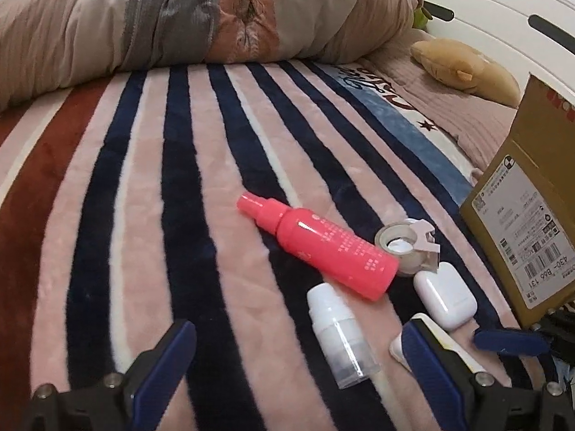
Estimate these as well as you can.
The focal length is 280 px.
**If the tape dispenser should be pushed away from the pink spray bottle @ (323, 245), do the fingers go on its right or left side in the camera image?**
left

**If the photo were rotated 90 degrees clockwise, would the yellow plush toy appear above or below the pink spray bottle @ (323, 245)?**
below

**Which side edge of the image, left or right, would the tape dispenser reach if pushed sideways along the longest route out?**
left

